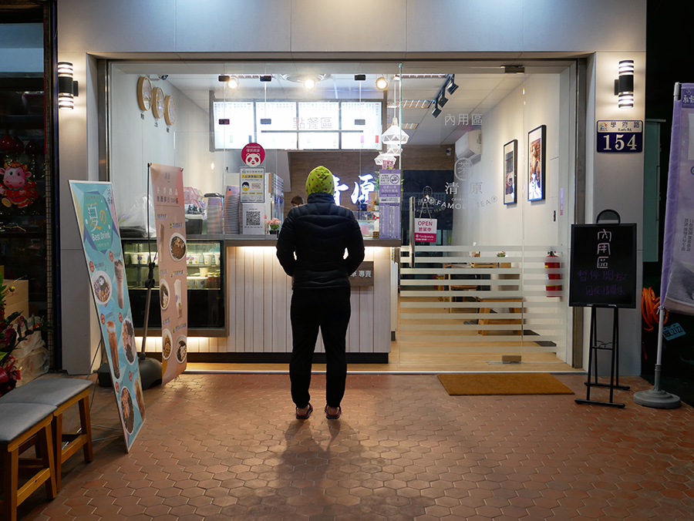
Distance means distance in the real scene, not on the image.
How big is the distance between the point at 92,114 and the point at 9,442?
11.6 ft

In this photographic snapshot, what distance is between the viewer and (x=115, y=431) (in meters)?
3.41

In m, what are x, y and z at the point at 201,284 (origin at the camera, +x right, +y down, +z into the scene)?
(-1.47, 0.25, 5.03)

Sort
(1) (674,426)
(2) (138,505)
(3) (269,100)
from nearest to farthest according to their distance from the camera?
(2) (138,505) → (1) (674,426) → (3) (269,100)

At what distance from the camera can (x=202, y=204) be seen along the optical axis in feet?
16.8

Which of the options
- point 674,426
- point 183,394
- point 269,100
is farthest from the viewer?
point 269,100

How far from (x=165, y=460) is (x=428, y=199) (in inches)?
128

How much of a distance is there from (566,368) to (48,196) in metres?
5.23

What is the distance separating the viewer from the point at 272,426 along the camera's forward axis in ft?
11.4

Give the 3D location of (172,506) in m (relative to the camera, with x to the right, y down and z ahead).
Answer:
(-0.87, 1.22, 2.47)

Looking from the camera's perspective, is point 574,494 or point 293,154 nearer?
point 574,494

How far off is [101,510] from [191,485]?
1.44ft

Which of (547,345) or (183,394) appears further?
(547,345)

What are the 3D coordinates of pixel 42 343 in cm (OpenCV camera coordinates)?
(-289, 79, 471)

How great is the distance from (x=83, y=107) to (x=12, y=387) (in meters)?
2.84

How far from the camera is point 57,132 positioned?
4652mm

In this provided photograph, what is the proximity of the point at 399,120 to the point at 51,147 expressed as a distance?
3.33m

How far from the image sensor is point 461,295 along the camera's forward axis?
4918mm

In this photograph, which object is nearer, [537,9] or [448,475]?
[448,475]

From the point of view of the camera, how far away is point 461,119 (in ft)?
16.2

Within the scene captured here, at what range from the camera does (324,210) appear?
3488 millimetres

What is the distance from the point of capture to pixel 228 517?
2.37 meters

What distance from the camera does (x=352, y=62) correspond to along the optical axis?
4.81 m
